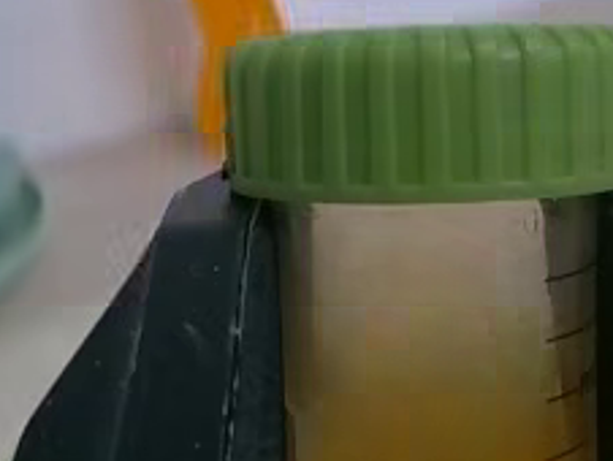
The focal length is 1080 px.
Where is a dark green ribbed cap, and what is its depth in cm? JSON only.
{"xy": [405, 115], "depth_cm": 7.6}
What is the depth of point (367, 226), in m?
0.08
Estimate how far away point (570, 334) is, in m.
0.08
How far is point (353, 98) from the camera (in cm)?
7.7
